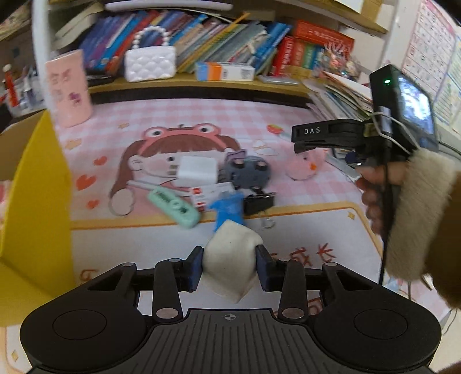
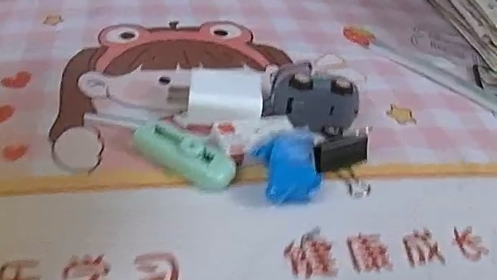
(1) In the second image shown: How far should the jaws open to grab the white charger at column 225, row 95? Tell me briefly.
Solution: Approximately 5.2 centimeters.
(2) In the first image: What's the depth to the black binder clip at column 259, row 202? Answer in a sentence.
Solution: I'd estimate 26.6 centimeters.
